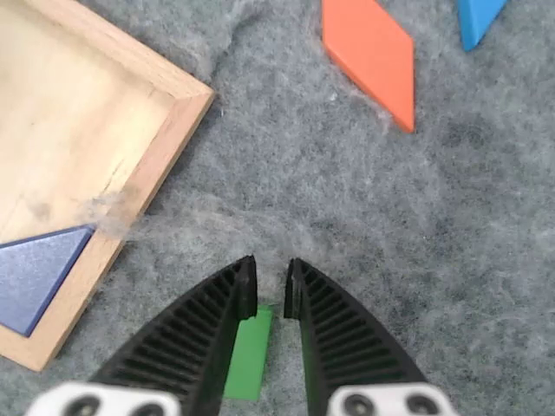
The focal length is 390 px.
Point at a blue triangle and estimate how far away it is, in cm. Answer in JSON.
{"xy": [477, 17], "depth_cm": 15.8}
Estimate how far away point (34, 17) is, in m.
0.144
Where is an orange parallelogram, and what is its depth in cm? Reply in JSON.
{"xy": [368, 56], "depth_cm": 15.3}
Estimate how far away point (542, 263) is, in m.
0.171
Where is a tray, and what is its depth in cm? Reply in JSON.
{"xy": [131, 113], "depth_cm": 14.8}
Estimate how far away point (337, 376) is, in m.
0.082
